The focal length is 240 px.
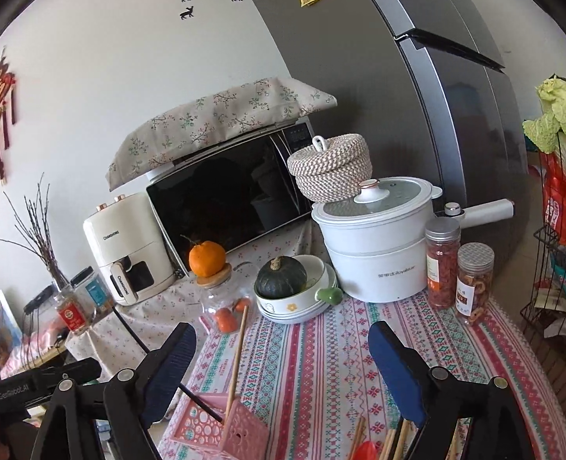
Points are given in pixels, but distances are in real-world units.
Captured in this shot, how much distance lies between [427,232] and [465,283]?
0.094 metres

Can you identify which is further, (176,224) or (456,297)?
(176,224)

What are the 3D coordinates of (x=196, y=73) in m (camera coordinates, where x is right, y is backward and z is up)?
(-0.324, -0.740, 0.611)

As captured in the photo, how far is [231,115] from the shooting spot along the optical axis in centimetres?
52.1

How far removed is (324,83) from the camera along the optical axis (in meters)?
0.699

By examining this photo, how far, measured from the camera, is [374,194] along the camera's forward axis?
398 millimetres

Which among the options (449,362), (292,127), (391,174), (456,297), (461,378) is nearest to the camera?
(461,378)

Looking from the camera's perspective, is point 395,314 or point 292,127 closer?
point 395,314

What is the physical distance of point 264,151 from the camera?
0.582m

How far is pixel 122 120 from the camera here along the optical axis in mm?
684

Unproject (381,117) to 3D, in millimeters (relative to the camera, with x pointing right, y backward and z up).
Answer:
(264, -571, 314)

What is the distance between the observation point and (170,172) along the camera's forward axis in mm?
517

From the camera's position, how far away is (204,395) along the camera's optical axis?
0.742ft

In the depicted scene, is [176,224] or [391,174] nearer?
[176,224]

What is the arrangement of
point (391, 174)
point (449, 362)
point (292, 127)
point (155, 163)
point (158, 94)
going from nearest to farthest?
point (449, 362)
point (155, 163)
point (292, 127)
point (391, 174)
point (158, 94)

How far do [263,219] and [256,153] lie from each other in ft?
0.554

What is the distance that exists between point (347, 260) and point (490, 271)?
0.767 feet

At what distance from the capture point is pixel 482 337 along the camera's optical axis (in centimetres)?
23.4

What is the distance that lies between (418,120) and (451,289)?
39.4 centimetres

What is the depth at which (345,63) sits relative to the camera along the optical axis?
56.3cm

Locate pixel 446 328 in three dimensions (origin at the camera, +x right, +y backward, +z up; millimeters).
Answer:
(255, -286, -143)

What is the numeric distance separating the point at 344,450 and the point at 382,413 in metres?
0.067

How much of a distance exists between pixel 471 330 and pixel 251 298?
45.0 cm
